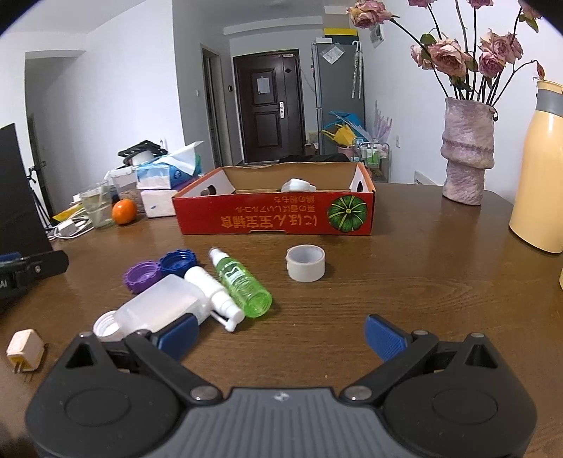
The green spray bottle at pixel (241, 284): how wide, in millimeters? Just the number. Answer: 31
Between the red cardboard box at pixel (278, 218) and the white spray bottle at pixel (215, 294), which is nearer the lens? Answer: white spray bottle
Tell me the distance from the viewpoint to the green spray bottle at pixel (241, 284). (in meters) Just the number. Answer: 0.262
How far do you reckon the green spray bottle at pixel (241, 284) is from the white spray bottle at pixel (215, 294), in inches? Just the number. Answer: 1.2
